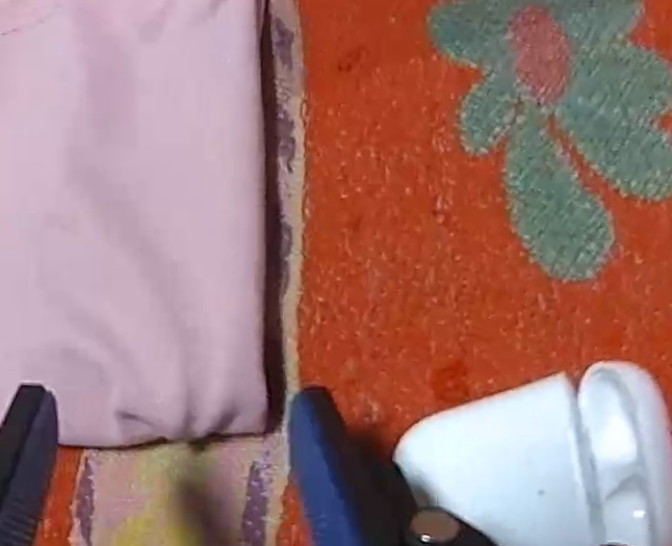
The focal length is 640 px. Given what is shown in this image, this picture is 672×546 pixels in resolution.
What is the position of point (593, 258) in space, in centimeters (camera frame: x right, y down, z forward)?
(5.9, -0.3, 13.6)

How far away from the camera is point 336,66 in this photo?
0.587 feet

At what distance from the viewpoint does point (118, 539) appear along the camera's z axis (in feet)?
0.504

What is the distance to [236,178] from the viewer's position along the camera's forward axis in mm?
172

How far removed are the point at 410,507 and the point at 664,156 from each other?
0.101 m

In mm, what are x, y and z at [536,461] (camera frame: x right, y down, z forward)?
(39, 35, 113)

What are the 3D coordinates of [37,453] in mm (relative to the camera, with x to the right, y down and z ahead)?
(-48, 31, 94)

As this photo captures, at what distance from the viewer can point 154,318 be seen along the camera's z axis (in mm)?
160

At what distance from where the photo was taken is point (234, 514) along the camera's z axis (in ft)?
0.477

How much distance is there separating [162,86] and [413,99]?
0.082 meters

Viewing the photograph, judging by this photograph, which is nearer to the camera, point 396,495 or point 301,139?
point 396,495

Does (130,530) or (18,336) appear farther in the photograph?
(18,336)

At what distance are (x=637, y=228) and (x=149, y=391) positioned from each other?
0.403 feet

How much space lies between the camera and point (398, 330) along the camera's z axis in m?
0.149

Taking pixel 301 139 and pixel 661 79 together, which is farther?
pixel 301 139

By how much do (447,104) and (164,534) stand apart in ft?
0.432

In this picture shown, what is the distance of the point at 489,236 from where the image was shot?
0.148 m

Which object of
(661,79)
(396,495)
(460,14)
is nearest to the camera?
(396,495)

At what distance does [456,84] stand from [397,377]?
0.076m

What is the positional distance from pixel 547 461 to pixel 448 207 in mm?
67

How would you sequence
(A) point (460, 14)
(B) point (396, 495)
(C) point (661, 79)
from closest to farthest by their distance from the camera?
(B) point (396, 495)
(C) point (661, 79)
(A) point (460, 14)

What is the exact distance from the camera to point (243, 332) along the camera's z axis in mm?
154

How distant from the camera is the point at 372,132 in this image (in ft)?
0.551
